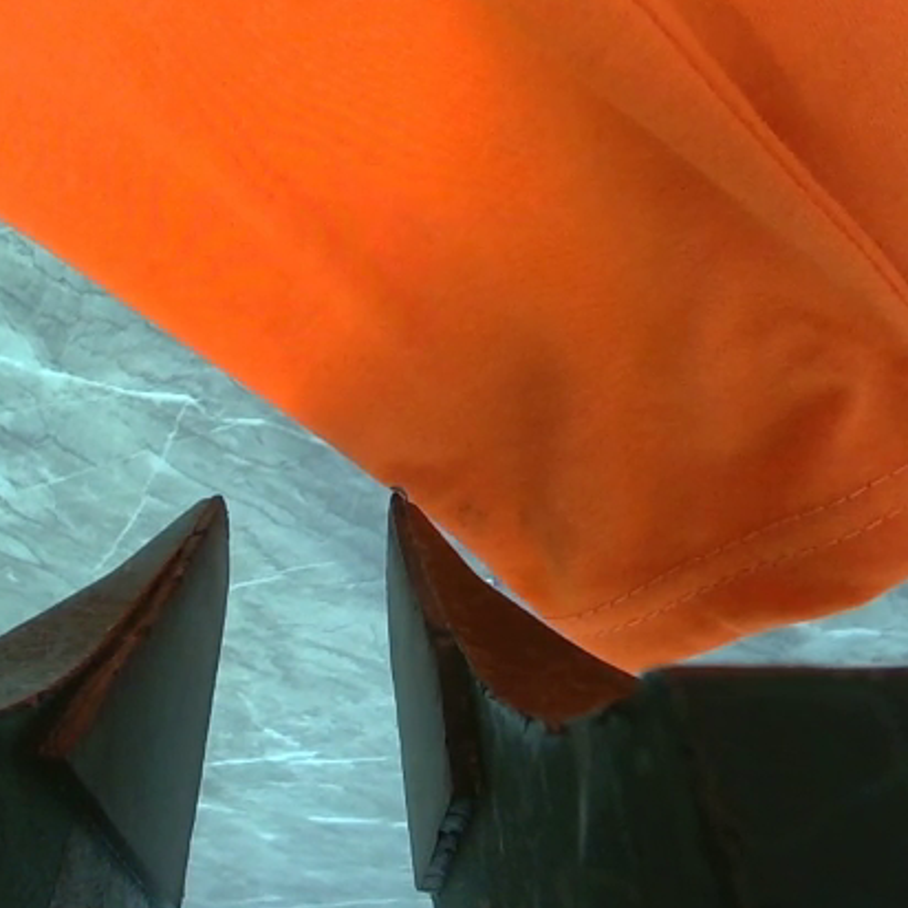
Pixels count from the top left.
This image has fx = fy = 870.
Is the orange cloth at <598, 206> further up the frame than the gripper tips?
yes
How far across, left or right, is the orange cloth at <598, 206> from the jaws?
right: 4.5 centimeters
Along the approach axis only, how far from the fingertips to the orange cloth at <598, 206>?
2.7 centimeters
